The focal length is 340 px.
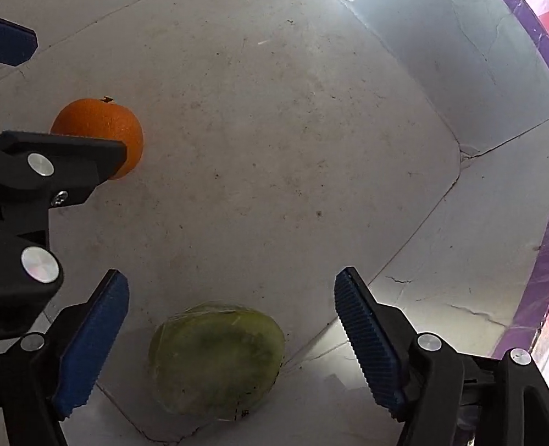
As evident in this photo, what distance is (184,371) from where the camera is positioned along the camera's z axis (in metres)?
0.13

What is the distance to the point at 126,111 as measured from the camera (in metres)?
0.14

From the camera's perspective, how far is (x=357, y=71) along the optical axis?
0.731ft

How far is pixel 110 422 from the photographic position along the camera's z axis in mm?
139

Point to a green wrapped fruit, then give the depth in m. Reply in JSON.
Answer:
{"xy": [216, 360], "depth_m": 0.135}

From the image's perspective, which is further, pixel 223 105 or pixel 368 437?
pixel 223 105

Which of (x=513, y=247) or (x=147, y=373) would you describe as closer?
(x=513, y=247)

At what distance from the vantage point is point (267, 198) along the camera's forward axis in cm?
18.8

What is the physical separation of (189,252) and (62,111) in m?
0.10

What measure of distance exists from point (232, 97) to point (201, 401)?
16.5 cm

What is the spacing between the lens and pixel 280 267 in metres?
0.18

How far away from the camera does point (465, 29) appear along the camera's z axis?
0.581 feet

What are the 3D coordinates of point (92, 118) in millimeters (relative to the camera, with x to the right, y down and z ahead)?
(-79, -45, 128)

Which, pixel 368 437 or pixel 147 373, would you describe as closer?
pixel 368 437

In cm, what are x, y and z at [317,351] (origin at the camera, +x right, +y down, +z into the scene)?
(2.4, 6.9, 17.3)

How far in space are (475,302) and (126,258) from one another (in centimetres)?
16.5

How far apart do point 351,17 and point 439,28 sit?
0.245 ft

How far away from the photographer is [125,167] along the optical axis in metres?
0.14
